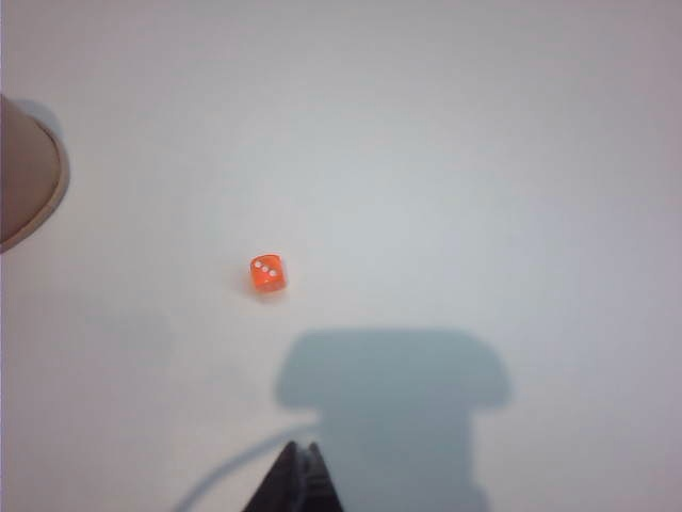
Compute the depth of pixel (477, 294) in camera coordinates. Roughly is fine. -> I'd say 20 cm.
How long would a straight line from pixel (266, 201) to pixel (477, 294) be? Roughly is fine. -> It comes to 10 cm.
Tell me the distance from the viewpoint to pixel (553, 127). Roughly is fine. -> 23 cm or so.
